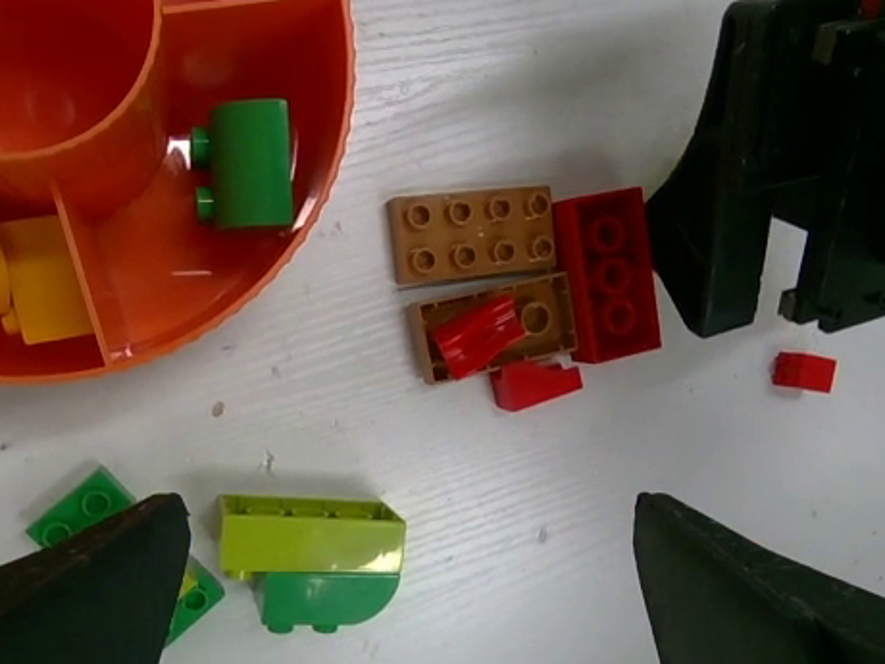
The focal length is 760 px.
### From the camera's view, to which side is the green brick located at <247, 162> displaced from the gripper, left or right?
Left.

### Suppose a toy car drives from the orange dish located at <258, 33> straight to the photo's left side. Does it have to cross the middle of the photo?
No.

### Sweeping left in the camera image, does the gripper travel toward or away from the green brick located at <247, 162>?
Toward.

